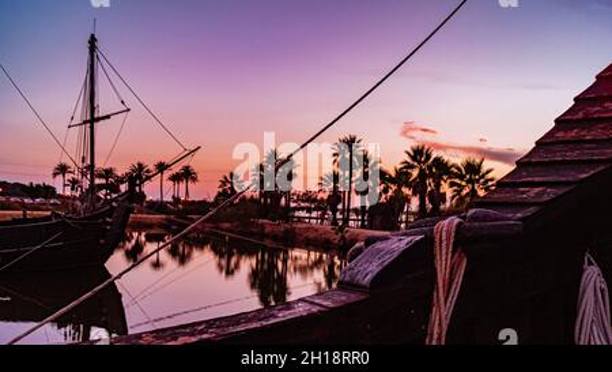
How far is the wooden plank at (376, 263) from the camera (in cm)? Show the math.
Opposite edges: (340, 281), (423, 236)
True size: about 44.0 cm
Size in pixels = sqrt((423 - 340)^2 + (281 - 236)^2) = 94 px
Focal length: about 460 px
Distance = focal length * true size / size in pixels = 460 * 44.0 / 94 = 215.3 cm
